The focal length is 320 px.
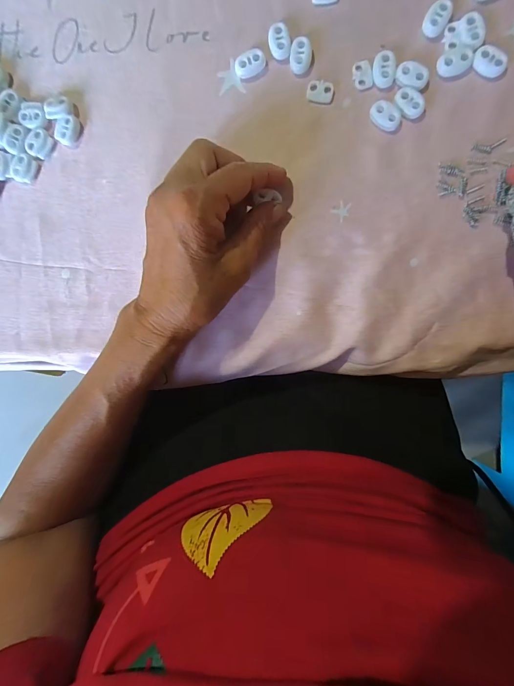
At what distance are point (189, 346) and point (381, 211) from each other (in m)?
0.178

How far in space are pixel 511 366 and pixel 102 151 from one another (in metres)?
0.361

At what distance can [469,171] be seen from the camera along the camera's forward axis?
22.3cm

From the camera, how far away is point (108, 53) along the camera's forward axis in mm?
243

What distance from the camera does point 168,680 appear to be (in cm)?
12.6

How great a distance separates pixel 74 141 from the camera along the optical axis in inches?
9.90

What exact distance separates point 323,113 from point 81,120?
7.36 inches

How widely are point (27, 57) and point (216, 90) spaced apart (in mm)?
156

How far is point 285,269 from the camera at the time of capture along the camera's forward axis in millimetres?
243

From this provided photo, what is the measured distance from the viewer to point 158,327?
208mm

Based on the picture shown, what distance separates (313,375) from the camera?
319 millimetres

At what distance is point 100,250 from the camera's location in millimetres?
258

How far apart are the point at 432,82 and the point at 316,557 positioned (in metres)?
0.309

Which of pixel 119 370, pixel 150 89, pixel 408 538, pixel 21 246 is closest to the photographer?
pixel 408 538

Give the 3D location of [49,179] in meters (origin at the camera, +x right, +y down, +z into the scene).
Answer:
(-0.169, -0.133, 0.259)

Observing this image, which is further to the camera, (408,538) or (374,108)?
(374,108)

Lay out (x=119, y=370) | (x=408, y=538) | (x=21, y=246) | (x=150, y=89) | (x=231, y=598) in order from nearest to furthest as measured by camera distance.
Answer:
(x=231, y=598) < (x=408, y=538) < (x=119, y=370) < (x=150, y=89) < (x=21, y=246)

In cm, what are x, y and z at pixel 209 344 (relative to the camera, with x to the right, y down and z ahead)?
(-3.9, 0.1, 25.8)

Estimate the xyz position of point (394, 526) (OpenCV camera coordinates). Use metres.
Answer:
(0.082, 0.109, 0.189)

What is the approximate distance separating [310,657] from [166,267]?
0.204m

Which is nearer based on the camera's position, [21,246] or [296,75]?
[296,75]

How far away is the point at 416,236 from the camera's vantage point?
0.756 ft

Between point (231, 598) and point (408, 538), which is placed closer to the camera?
point (231, 598)
